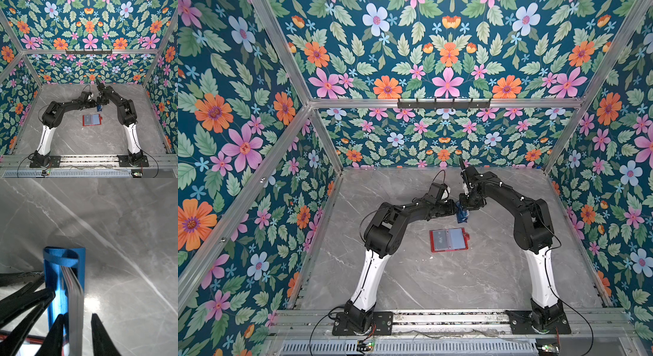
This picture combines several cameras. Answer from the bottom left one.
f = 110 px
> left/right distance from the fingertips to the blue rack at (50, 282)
2.7 centimeters left.
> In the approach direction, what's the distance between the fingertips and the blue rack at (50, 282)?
Roughly 3.2 centimeters.
